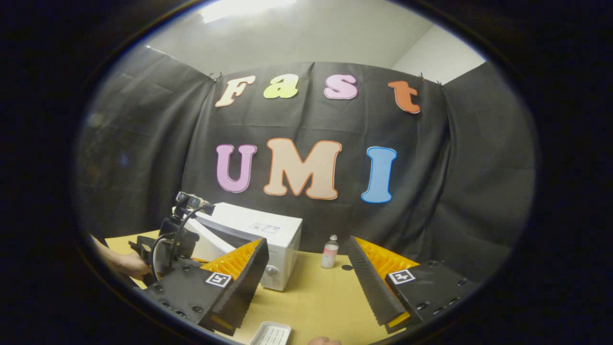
point x=313, y=206 depth (from camera) = 29.7 inches
the small bottle at x=329, y=251 distance from point x=292, y=109 = 33.0 inches
the microwave at x=261, y=227 depth from viewpoint = 19.3 inches
depth to the small bottle at x=329, y=251 = 23.6 inches
point x=239, y=72 observed depth = 33.8 inches
nearer the camera, point x=292, y=218 or point x=285, y=84 = point x=292, y=218
real distance point x=239, y=72 to the microwave at x=261, y=227 = 49.3 inches
